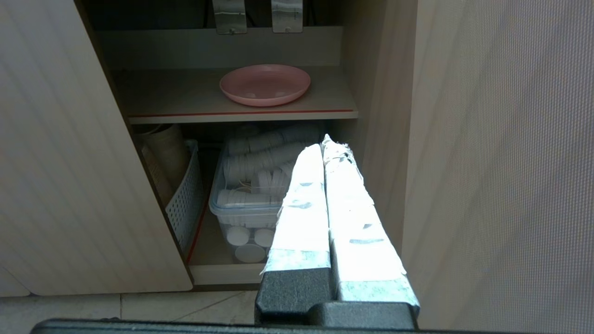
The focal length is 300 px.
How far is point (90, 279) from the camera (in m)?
0.732
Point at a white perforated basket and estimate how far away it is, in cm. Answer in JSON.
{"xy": [184, 207], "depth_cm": 82.0}
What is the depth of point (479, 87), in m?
0.243
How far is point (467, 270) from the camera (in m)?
0.285
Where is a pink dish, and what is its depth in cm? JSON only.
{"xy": [258, 85], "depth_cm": 69.8}
